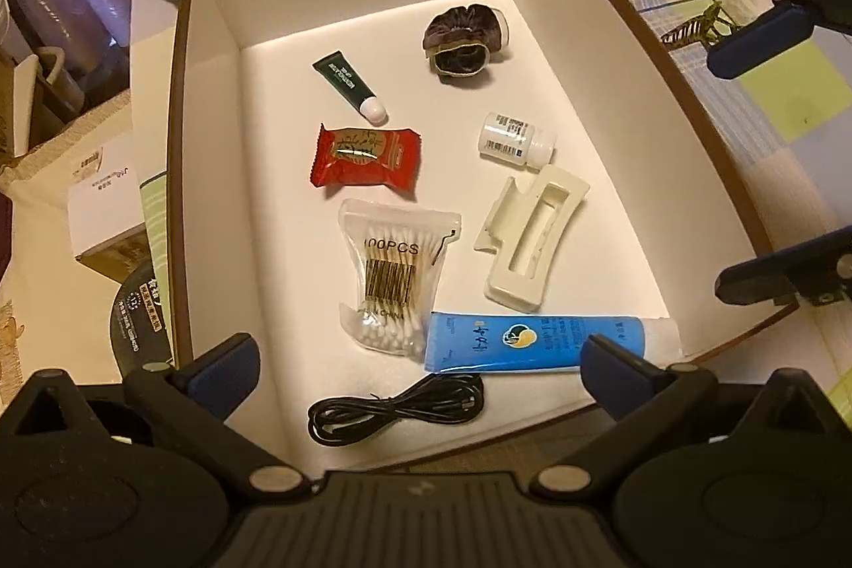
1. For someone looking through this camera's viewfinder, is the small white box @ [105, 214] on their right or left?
left
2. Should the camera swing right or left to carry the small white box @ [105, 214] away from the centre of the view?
right
